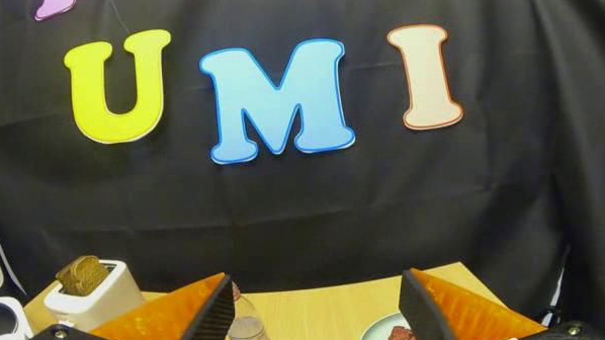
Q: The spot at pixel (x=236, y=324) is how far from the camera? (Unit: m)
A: The spot at pixel (x=236, y=324) sits about 0.422 meters away.
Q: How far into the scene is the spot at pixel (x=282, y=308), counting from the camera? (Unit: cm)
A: Roughly 66.1 centimeters.
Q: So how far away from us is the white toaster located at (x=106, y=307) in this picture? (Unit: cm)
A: Looks like 47.3 centimeters.
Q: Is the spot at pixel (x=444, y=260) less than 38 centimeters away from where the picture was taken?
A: no
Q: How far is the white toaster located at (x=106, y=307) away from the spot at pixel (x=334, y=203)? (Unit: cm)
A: Roughly 57.7 centimeters.
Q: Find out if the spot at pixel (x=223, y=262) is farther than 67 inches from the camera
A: no
